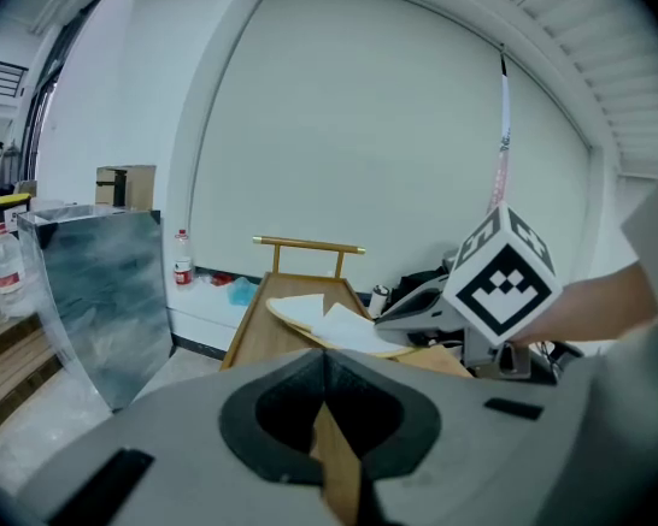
**So how far away from us is point 442,145 in this picture?**
79.2 cm from the camera.

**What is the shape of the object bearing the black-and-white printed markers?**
The object is shaped like a cube.

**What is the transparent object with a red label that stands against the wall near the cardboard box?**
A plastic bottle

**How far off is point 469,365 from whoever took this picture?**
I'd estimate 13.3 cm.

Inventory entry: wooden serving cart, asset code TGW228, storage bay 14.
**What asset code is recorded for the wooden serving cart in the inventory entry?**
TGW228

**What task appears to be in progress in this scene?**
A person appears to be using hand-held grippers to handle items on a wooden surface.

**I need to know if the spot at 330,321 is closer than 20 cm to the camera.**
no

